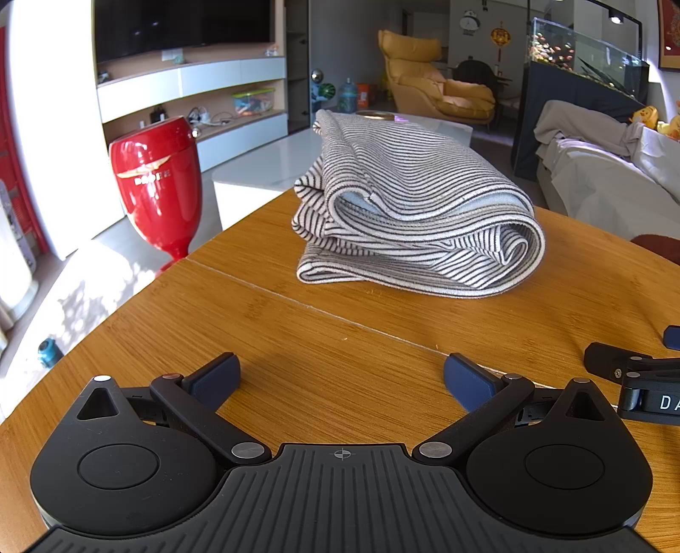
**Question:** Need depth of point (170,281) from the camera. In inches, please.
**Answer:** 8.5 in

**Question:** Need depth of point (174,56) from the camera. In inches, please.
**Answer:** 57.4 in

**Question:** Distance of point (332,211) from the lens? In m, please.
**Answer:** 0.170 m

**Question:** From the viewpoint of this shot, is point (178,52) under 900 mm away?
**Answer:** No

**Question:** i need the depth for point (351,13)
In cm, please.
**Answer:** 296.4 cm

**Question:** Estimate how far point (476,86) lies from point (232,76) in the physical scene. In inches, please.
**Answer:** 71.7 in

